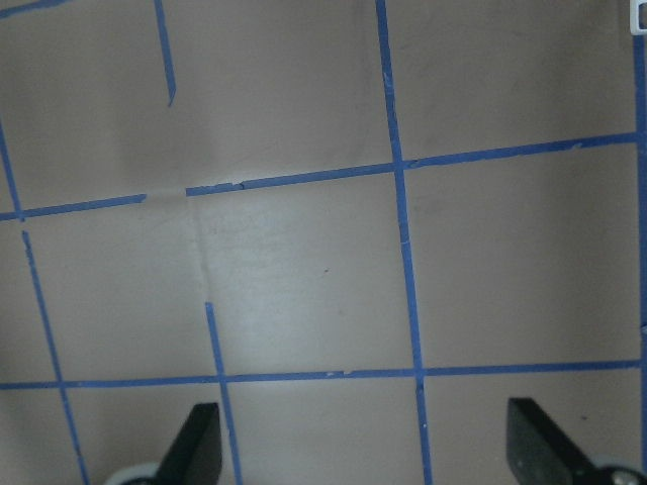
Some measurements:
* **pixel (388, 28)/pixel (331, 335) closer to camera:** pixel (388, 28)
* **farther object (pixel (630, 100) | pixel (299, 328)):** pixel (299, 328)
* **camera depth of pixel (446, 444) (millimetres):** 554
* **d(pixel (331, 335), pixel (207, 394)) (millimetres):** 185
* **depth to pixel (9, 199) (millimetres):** 605
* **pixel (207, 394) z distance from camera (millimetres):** 604
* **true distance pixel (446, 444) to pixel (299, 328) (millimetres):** 219
